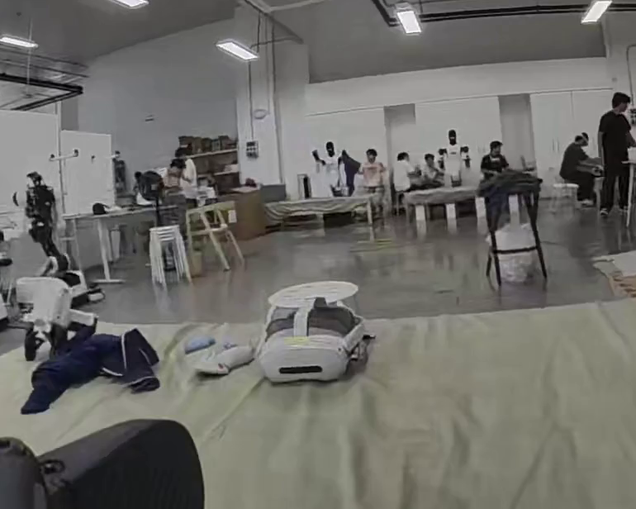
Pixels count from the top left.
**How far away from the viewer does the surface at <96, 191> sit?**
approx. 5.4 m

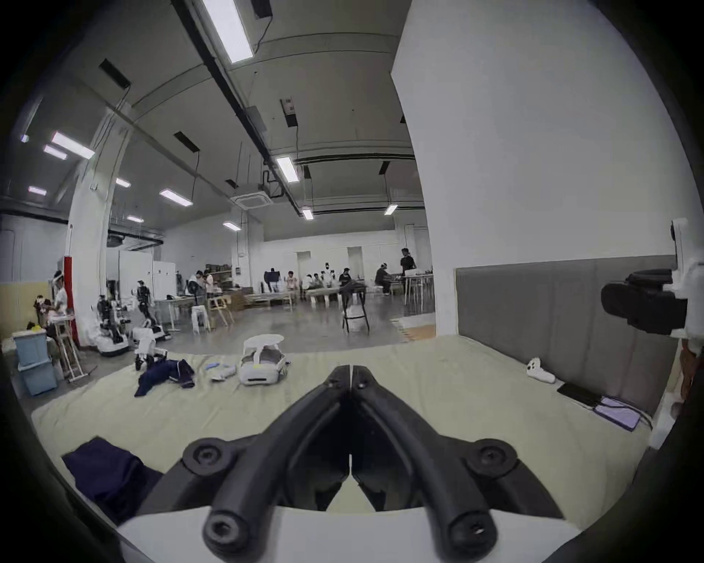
**How far away from the viewer does the surface at <376, 213> sit?**
approx. 8.4 m

